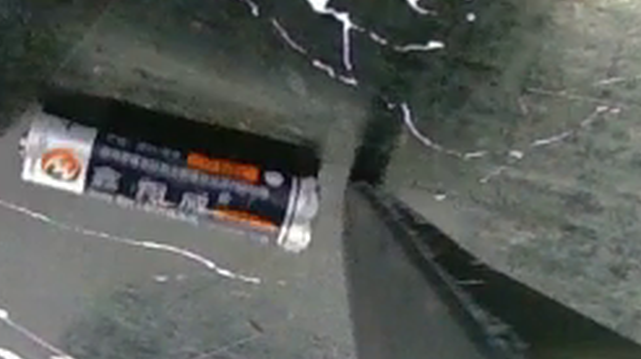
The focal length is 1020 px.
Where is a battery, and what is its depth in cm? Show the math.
Location: (199, 186)
Edge pixels: (25, 141), (313, 216)
Span in pixels = √((313 - 25)² + (216 - 141)²) = 298 px
True span ≈ 4.3 cm
Distance from the camera = focal length · true span / span in pixels = 1020 · 4.3 / 298 = 14.7 cm
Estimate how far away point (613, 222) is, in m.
0.144
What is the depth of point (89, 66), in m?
0.143
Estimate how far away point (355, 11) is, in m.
0.129
